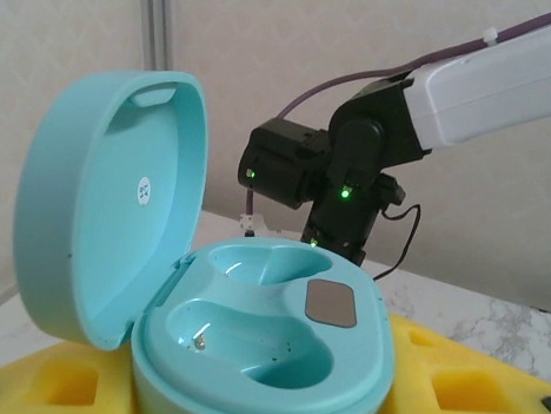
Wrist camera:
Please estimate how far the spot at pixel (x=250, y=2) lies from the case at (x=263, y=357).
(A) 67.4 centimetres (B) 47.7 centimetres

A

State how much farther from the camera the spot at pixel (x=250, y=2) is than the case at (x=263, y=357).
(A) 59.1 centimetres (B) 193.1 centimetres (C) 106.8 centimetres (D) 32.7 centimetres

A

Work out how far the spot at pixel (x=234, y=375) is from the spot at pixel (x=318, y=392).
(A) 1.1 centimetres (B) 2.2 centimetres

A

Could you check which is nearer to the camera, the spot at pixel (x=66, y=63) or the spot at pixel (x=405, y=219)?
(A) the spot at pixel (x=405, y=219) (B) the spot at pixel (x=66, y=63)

B

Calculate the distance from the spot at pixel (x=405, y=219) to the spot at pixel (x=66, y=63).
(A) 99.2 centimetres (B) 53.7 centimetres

B

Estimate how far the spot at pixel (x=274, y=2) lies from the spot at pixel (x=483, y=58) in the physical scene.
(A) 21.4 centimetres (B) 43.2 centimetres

B

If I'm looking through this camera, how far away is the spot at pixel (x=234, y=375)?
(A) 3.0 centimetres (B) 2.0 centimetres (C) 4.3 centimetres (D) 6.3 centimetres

D

